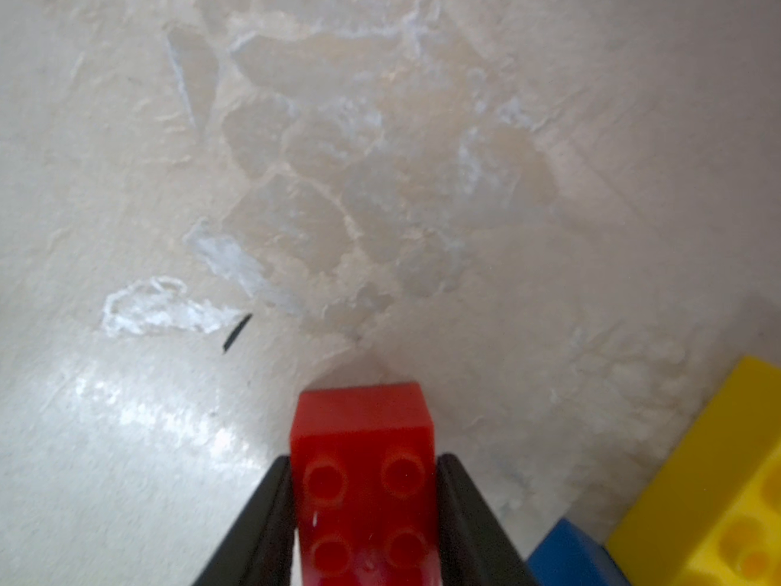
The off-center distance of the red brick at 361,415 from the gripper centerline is 0.002 meters to the left.
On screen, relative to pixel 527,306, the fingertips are lower.
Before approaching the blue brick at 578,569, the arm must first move 0.054 meters to the right and 0.024 meters down.
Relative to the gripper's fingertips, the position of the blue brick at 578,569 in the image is lower.
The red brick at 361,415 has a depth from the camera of 0.092 meters.
